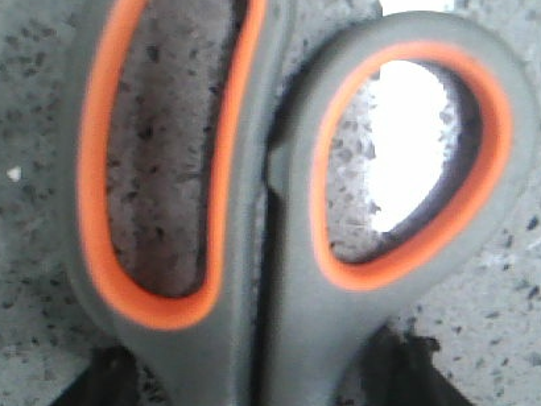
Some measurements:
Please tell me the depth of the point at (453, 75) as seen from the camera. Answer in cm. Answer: Somewhere near 11.7 centimeters.
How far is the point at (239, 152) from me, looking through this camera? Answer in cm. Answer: Approximately 10.7 centimeters.
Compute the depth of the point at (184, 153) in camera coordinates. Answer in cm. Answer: The depth is 12.0 centimeters.
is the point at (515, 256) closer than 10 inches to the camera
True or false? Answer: true
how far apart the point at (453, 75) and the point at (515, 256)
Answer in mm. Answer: My estimate is 36 millimeters.
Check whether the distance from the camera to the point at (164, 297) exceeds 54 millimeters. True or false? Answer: true
